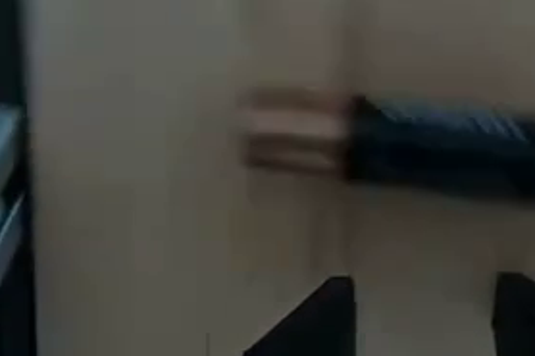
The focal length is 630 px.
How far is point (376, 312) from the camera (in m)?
0.12
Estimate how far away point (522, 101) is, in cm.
10.1
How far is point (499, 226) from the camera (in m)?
0.11
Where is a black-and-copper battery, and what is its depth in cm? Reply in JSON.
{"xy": [462, 151], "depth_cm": 10.2}
